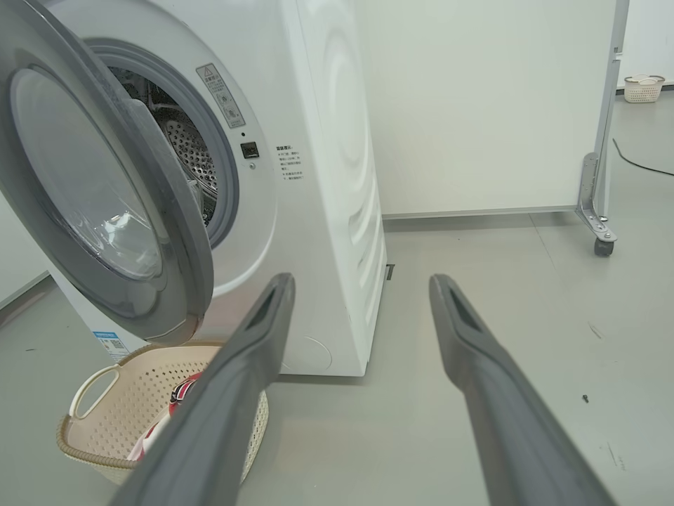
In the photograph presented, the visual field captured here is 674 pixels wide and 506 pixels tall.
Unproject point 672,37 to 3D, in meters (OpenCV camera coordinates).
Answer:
(1.930, -1.251, 1.898)

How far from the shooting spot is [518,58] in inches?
28.72

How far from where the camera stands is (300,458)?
49.7cm

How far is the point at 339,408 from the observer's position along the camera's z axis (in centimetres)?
55.9

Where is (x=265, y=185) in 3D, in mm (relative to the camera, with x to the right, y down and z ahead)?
(-96, -88, 466)

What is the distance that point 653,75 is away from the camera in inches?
78.44

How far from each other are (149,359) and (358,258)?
0.410m

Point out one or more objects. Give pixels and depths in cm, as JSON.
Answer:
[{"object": "white partition panel", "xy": [496, 105], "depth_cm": 78.5}]

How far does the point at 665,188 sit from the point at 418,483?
1066 millimetres

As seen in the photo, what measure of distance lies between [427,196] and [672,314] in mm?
577

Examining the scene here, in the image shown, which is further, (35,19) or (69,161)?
(69,161)

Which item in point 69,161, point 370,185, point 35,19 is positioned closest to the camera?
point 35,19

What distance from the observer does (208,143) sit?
45.5 cm

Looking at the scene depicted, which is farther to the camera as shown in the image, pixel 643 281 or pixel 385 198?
pixel 385 198

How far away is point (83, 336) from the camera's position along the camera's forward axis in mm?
937

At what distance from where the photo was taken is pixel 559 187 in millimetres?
813

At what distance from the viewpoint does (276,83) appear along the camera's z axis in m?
0.394

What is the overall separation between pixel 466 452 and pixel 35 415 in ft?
2.835
